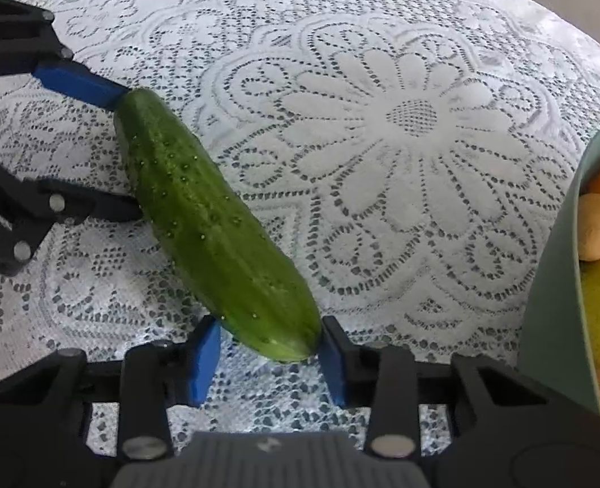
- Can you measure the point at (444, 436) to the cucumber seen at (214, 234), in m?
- about 0.115 metres
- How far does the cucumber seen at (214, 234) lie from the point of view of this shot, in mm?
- about 138 millimetres
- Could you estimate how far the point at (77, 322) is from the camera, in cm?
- about 17.0 centimetres
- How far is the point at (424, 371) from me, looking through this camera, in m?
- about 0.093 metres
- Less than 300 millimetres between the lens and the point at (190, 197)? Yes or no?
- yes
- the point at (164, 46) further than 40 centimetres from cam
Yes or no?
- no
